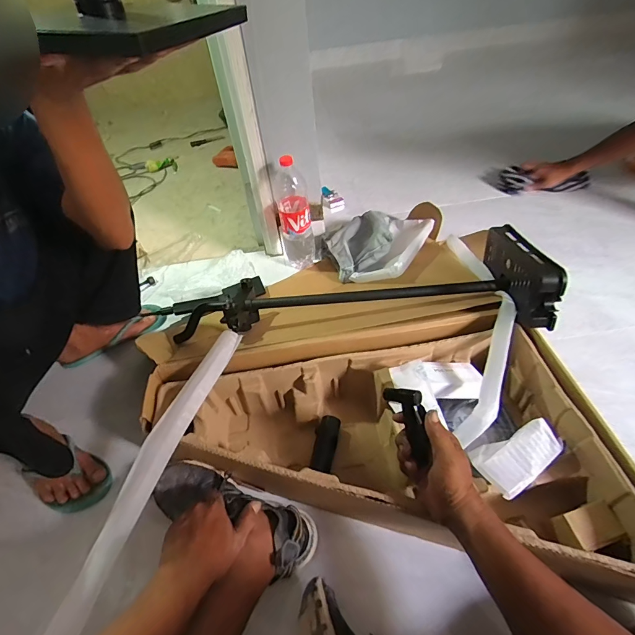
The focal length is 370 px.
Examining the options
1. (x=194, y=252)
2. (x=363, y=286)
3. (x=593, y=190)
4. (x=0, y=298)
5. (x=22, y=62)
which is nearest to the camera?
(x=22, y=62)

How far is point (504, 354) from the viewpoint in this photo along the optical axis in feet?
2.152

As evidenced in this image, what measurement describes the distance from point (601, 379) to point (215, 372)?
2.718ft

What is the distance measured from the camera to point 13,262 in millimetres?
645

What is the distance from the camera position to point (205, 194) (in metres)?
1.564

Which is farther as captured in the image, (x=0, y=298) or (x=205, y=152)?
(x=205, y=152)

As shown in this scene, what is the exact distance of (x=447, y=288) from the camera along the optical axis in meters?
0.813

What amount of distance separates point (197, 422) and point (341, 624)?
373 mm

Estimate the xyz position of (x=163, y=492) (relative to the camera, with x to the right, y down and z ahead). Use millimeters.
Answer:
(-263, 298, 637)

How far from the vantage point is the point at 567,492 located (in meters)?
0.608

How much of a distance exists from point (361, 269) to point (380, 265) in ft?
0.177

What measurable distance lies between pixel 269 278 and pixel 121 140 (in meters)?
1.564

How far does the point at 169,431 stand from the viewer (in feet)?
2.028

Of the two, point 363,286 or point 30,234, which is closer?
point 30,234

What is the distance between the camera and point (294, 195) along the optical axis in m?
1.005

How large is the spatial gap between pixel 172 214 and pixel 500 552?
1448 mm

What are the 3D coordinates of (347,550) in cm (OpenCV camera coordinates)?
(5.1, 39.5, 63.5)

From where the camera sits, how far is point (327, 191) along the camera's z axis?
1.326m

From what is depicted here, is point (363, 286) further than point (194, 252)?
No

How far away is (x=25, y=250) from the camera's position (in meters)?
0.656

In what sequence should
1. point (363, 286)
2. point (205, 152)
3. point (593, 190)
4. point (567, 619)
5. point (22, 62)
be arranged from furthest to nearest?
point (205, 152)
point (593, 190)
point (363, 286)
point (22, 62)
point (567, 619)

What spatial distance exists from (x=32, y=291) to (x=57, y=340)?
0.169 metres

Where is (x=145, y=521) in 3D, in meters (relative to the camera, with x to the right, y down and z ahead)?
(-0.291, 0.344, 0.632)
